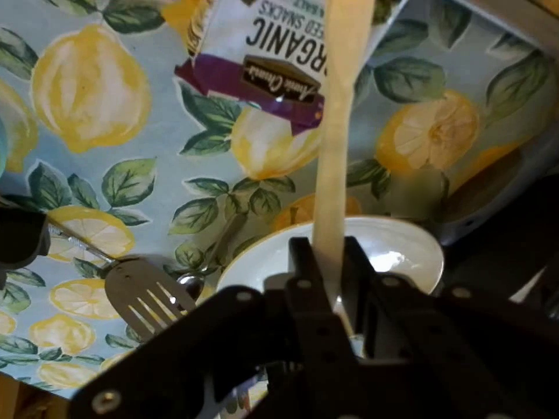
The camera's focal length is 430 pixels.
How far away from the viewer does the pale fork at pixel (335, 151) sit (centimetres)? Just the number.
15.3
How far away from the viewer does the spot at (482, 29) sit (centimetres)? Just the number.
27.6
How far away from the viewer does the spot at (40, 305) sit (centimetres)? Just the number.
40.4
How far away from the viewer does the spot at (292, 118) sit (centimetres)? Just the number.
23.8
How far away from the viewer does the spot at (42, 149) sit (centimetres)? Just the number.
27.6
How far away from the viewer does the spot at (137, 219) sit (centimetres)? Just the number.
34.0
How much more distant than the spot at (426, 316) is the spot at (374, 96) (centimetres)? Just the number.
19.3
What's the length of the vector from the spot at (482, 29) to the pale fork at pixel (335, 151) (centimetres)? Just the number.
18.7
